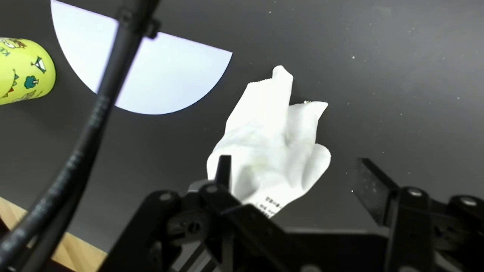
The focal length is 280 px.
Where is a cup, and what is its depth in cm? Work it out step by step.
Position in the image: (27, 69)
Endpoints: (27, 39), (27, 99)
Span in pixels = 99 − 39 = 60 px
Real span ≈ 8.4 cm
Distance from the camera = focal length × real span ÷ span in pixels = 280 × 8.4 ÷ 60 = 39.2 cm
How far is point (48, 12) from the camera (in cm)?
38.8
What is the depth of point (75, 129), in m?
0.438
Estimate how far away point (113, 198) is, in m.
0.469
